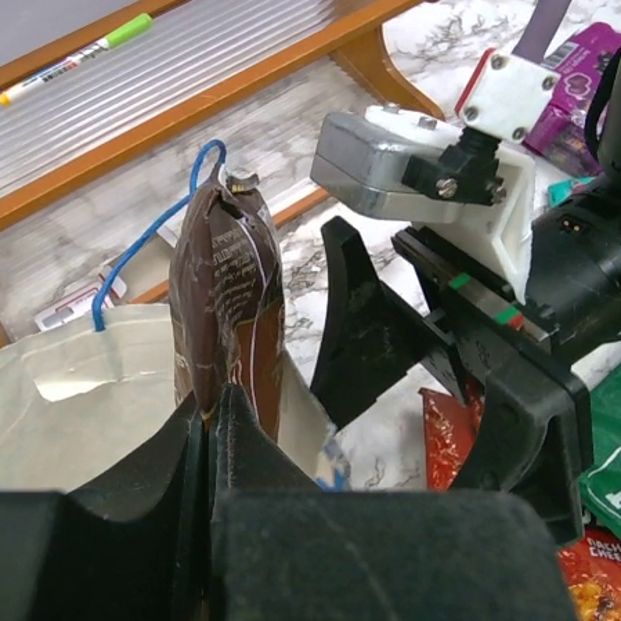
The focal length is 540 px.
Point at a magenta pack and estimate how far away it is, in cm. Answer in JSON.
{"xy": [582, 58], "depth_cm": 53.9}
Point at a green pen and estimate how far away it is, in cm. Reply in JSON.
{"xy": [143, 22], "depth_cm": 44.3}
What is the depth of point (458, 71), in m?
0.62
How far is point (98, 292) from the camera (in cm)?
46.0
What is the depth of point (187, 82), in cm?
42.4
